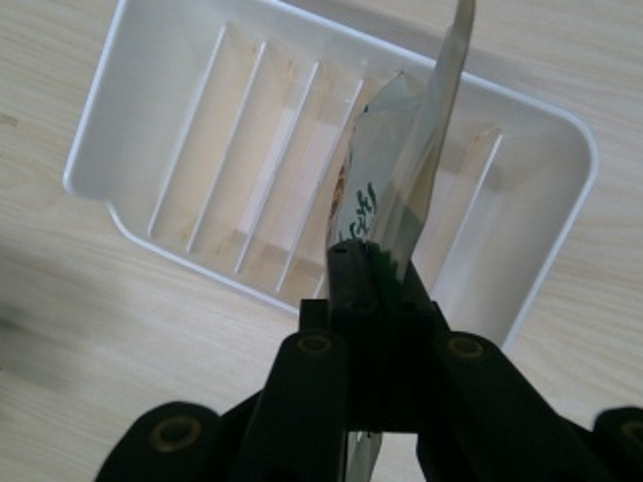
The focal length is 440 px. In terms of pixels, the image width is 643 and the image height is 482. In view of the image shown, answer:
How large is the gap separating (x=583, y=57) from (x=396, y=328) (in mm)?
276

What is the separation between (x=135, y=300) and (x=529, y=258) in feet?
0.862

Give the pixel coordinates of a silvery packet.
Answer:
[406, 185]

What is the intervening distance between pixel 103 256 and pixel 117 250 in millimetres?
12

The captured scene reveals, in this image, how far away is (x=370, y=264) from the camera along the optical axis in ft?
0.365

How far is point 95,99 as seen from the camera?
0.216m

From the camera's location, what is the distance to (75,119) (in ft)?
1.030

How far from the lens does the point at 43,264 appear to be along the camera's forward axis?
1.070 feet

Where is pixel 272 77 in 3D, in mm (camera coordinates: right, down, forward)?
(-29, -96, 256)

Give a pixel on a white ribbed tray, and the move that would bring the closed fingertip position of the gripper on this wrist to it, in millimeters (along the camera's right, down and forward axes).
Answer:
(155, 131), offset (-110, -74, 156)

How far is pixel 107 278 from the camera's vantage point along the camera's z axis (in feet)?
1.051

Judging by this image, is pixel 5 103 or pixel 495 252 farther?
pixel 5 103

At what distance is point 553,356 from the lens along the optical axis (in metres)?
0.287

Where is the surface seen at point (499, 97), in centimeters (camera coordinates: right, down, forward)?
(8.1, -6.5, 19.8)

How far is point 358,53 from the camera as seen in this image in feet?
0.706

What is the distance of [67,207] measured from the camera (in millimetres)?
320

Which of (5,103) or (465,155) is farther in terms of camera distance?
(5,103)

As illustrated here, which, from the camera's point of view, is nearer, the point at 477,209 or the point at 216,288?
the point at 477,209

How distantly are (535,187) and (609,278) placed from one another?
0.308 ft
